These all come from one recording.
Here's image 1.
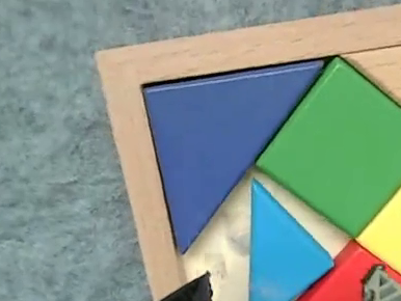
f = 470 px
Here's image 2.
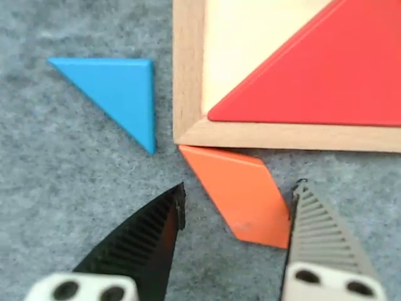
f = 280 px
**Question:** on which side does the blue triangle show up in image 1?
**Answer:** Right

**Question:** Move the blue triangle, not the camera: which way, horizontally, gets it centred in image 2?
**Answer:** Right

